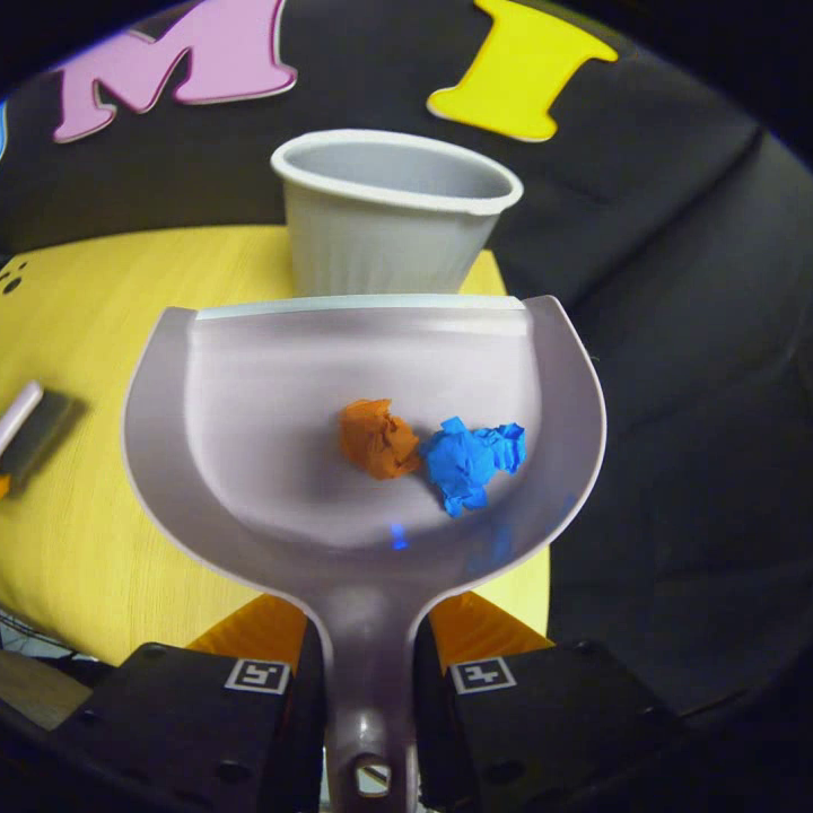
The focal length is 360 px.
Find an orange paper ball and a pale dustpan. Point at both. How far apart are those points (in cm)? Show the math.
Orange paper ball: pixel (376, 437), depth: about 15.7 cm
Pale dustpan: pixel (274, 452), depth: about 16.0 cm
Offset in the image plane: about 4.7 cm
Depth offset = 16.0 - 15.7 = 0.3 cm
Straight-line distance = sqrt(offset in the image plane^2 + depth offset^2) = sqrt(4.7^2 + 0.3^2) = 4.7 cm
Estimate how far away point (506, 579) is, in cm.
31.3
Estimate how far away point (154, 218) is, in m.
0.445
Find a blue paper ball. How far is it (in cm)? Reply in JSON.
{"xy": [470, 461], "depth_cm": 14.5}
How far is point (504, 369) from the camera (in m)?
0.165
